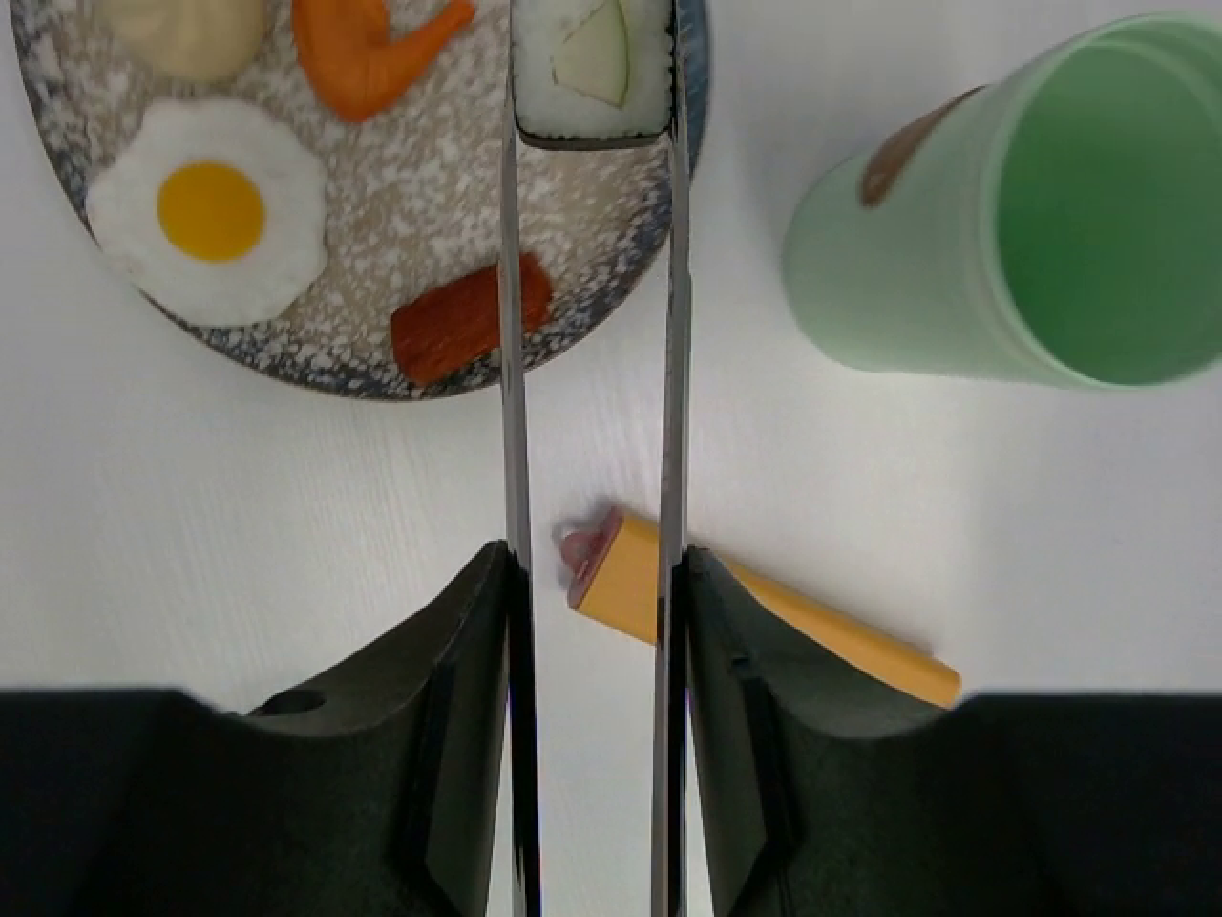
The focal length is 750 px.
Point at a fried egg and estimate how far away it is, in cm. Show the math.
Position in the image: (205, 211)
Edges: (153, 297), (284, 126)
Size in pixels = √((284 − 153)² + (297 − 126)²) = 215 px
Physical size ≈ 8.9 cm
Distance = focal length × physical size / size in pixels = 750 × 8.9 / 215 = 31.0 cm
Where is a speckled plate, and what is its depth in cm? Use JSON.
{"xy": [413, 228], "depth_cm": 32.2}
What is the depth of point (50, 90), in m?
0.29
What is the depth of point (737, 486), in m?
0.37
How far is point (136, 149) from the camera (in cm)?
29.2
